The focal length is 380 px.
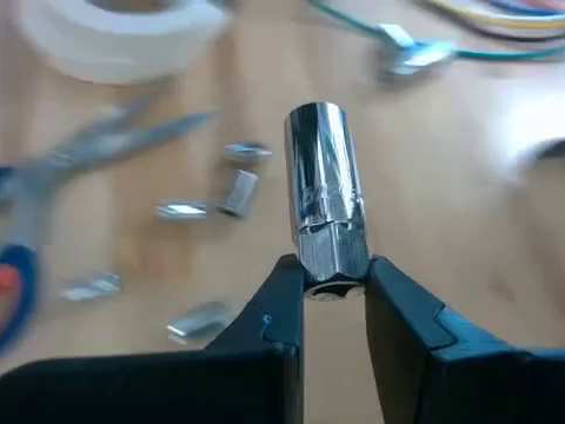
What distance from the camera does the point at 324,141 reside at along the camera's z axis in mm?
112

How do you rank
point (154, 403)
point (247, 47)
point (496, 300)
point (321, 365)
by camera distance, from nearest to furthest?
point (154, 403), point (321, 365), point (496, 300), point (247, 47)

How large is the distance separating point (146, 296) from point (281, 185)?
9.7cm

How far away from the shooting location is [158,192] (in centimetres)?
22.9

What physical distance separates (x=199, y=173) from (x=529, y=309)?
211 millimetres

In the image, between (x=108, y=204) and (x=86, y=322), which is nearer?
(x=86, y=322)

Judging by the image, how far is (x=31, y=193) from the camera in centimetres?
21.4

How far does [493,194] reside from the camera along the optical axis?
0.813 feet

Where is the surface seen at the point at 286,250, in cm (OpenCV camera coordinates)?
(0.3, 2.2, 21.9)

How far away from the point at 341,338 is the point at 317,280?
11.7 cm

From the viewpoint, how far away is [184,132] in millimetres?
249

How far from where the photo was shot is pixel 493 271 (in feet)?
0.730

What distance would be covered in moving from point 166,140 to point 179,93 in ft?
0.129

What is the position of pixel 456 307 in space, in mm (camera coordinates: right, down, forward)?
(99, 55, 210)

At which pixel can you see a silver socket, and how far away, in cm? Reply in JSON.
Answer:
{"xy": [321, 194], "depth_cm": 10.5}

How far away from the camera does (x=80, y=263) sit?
20.7 cm

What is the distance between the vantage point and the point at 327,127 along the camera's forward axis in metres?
0.114

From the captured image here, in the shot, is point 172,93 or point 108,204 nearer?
point 108,204
